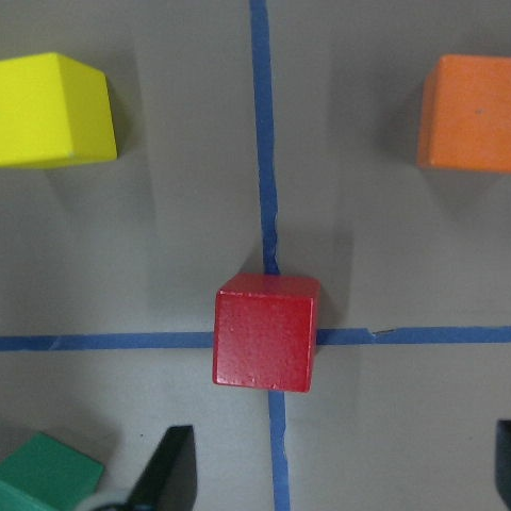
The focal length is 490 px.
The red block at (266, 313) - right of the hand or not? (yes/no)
no
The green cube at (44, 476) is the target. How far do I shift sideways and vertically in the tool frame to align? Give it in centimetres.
16.8 to the left, then 8.5 down
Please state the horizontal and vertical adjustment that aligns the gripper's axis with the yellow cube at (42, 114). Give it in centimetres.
13.9 to the left, then 11.8 up
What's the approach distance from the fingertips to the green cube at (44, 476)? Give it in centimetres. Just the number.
12.0
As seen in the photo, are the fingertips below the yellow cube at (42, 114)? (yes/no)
yes
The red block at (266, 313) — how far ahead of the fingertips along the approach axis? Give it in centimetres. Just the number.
8.1
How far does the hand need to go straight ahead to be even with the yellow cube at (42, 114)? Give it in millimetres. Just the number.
87
